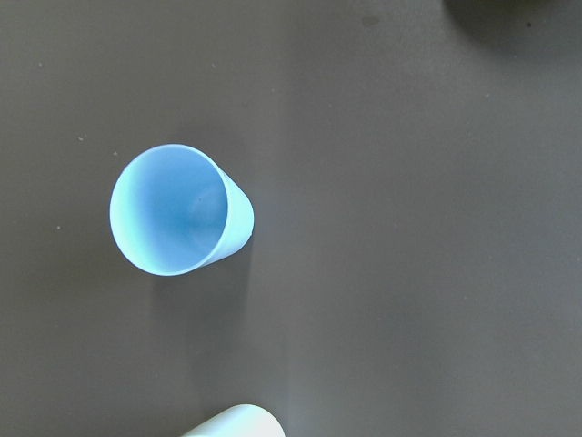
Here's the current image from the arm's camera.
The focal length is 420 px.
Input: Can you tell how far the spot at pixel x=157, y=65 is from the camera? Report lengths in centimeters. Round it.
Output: Depth: 32 centimeters.
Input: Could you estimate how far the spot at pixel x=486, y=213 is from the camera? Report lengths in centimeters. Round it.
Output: Maybe 26 centimeters.
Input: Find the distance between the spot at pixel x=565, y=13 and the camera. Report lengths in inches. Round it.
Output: The spot at pixel x=565, y=13 sits about 11 inches away.
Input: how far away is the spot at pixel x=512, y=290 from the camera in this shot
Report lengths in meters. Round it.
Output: Depth: 0.26 meters.
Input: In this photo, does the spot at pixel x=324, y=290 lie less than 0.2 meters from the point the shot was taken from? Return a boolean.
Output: false
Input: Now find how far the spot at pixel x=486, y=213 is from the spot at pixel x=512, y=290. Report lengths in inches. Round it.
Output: Close to 2 inches.
